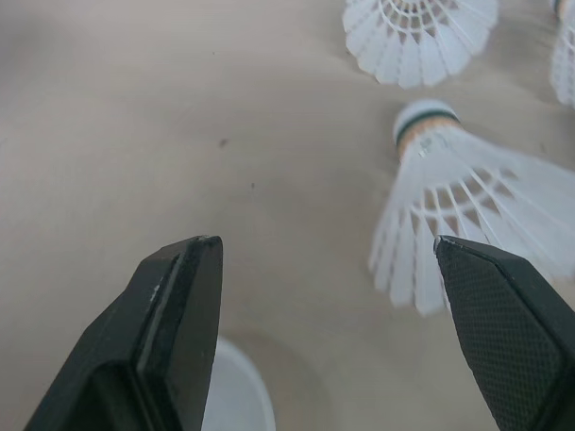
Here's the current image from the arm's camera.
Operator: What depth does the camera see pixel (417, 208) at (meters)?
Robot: approximately 0.134 m
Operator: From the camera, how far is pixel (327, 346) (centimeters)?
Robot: approximately 11.4 cm
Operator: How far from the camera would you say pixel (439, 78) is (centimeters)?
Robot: approximately 16.6 cm
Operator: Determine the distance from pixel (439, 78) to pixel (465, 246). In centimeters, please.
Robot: approximately 10.9 cm
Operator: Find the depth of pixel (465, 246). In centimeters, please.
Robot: approximately 8.6 cm
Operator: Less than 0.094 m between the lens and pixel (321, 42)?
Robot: nope
